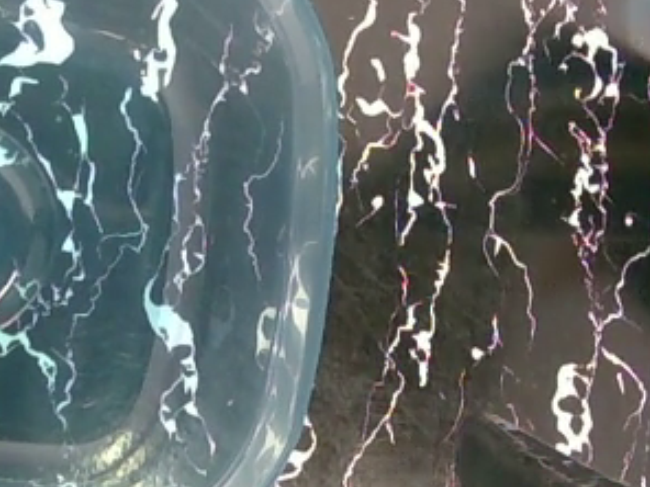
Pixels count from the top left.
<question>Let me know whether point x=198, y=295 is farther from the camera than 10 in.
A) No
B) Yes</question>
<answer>B</answer>
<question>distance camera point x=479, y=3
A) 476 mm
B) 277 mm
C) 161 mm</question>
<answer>A</answer>
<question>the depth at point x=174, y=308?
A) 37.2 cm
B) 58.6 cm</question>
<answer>A</answer>
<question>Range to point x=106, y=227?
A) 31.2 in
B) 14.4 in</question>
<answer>B</answer>
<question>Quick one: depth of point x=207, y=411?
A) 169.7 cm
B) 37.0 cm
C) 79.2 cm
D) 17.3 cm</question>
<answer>B</answer>
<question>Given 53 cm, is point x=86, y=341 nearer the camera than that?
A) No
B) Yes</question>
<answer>B</answer>
